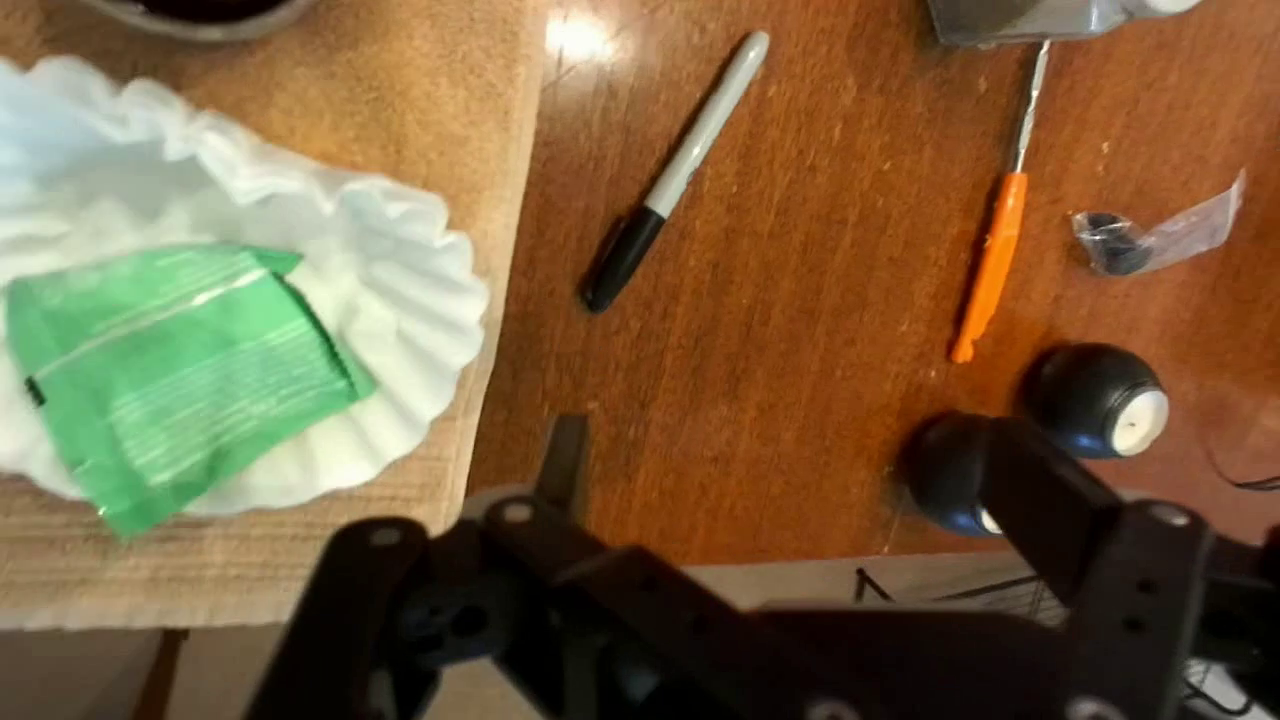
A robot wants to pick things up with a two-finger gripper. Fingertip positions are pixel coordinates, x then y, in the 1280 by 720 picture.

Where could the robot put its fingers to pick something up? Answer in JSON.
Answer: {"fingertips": [[1052, 452], [1125, 329]]}

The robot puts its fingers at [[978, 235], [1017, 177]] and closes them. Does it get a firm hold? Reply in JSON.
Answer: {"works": false, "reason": "finger_hits_object"}

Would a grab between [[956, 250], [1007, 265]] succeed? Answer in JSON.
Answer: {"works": true}

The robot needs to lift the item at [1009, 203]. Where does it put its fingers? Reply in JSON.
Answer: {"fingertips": [[949, 225], [1027, 244]]}

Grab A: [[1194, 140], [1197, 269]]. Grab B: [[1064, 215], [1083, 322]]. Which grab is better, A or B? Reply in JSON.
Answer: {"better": "A", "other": "misses"}

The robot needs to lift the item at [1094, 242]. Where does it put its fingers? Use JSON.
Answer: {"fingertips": [[1168, 162], [1181, 273]]}

